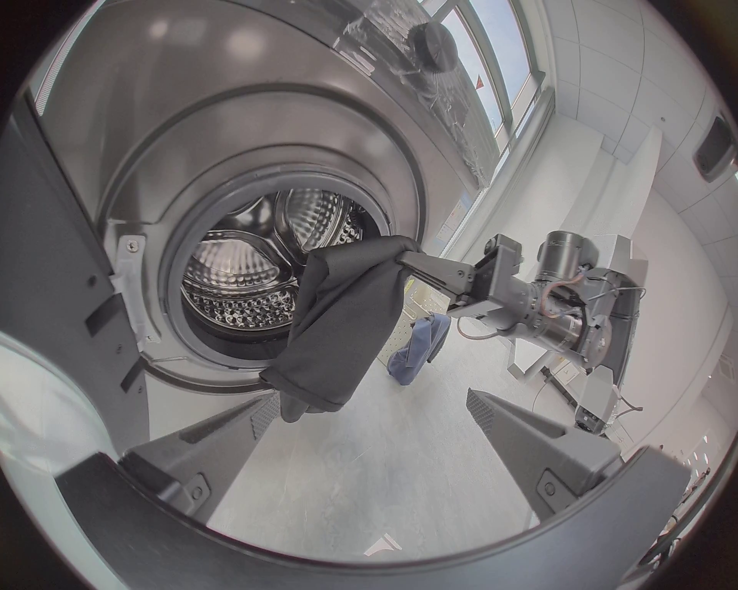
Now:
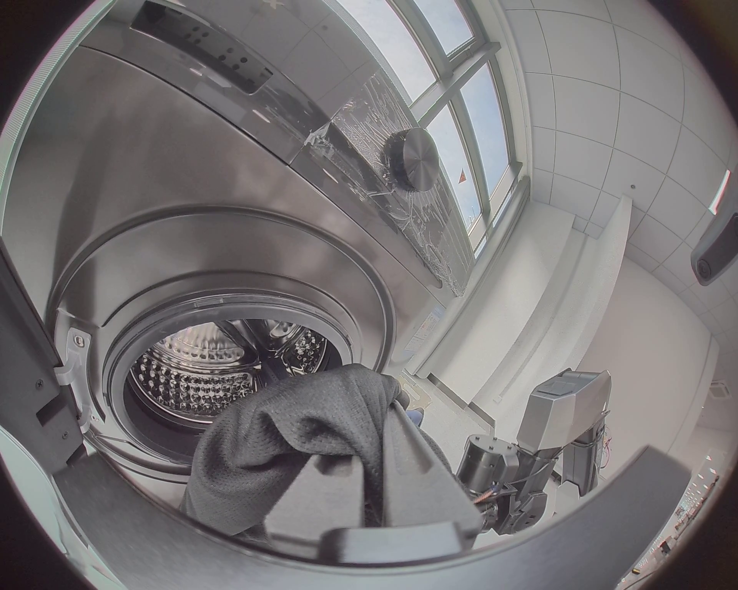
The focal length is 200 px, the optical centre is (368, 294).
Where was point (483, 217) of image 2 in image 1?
[505, 127]
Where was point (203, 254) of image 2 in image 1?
[260, 128]
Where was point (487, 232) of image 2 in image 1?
[510, 142]
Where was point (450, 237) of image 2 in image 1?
[474, 122]
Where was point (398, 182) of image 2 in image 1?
[423, 63]
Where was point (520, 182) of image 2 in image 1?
[543, 93]
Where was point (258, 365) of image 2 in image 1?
[294, 282]
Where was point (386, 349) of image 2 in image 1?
[420, 230]
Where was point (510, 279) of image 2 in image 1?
[535, 194]
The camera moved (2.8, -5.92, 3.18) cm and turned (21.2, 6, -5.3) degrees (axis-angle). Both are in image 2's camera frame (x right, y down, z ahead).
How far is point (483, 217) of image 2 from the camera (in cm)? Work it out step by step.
Match in image 1: (505, 127)
Lens distortion: too large to triangulate
Estimated depth ≈ 195.3 cm
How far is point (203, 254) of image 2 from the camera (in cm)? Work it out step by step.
Match in image 1: (260, 128)
Lens distortion: too large to triangulate
Estimated depth ≈ 11.3 cm
